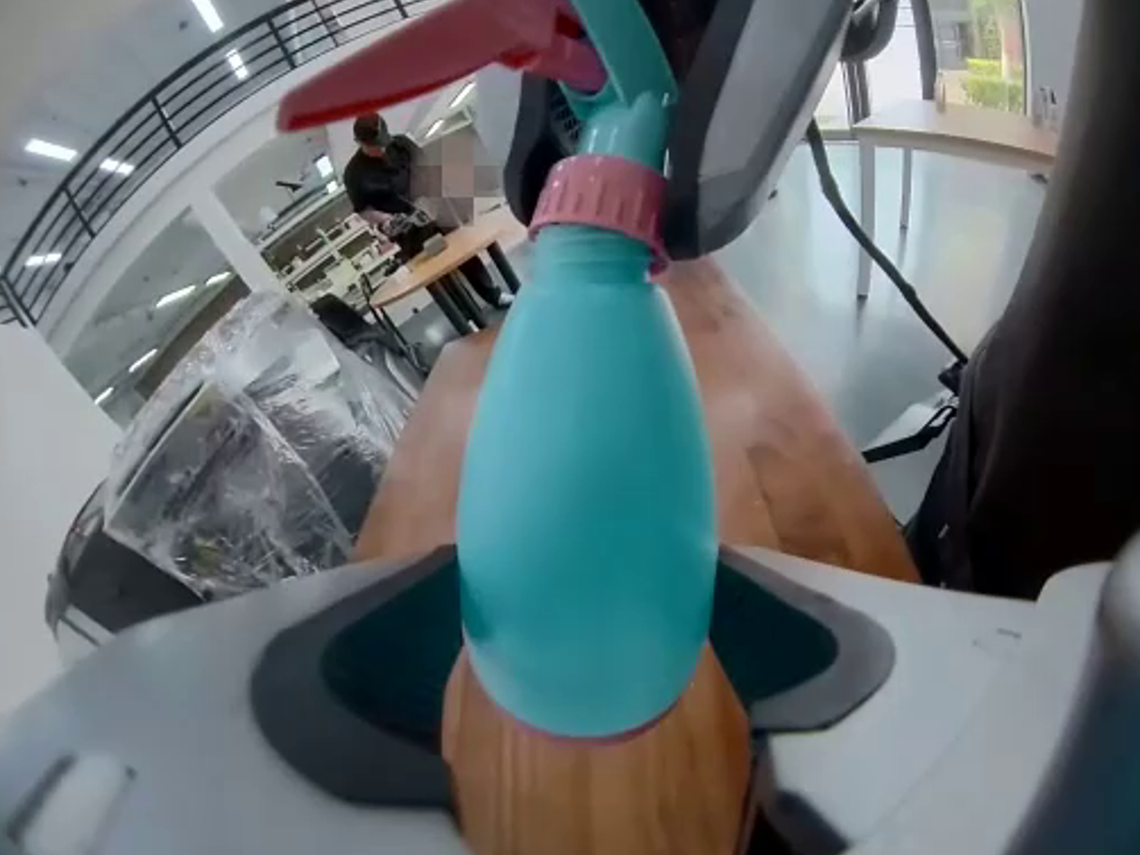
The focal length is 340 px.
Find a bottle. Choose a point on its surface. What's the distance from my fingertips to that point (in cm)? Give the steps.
Where the fingertips would meet: pixel (609, 540), depth ≈ 11.0 cm
Bottle: pixel (583, 515), depth ≈ 6.0 cm
Forward = object depth − fingertip depth = 6.0 − 11.0 = -5.0 cm
Right of the fingertips ≈ -0.8 cm
Down from the fingertips ≈ -2.9 cm
Distance = √(forward² + right² + down²) = √((-5.0)² + (-0.8)² + (-2.9)²) = 5.8 cm
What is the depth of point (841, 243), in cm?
161.5
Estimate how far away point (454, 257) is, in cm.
141.0
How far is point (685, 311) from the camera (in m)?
0.478
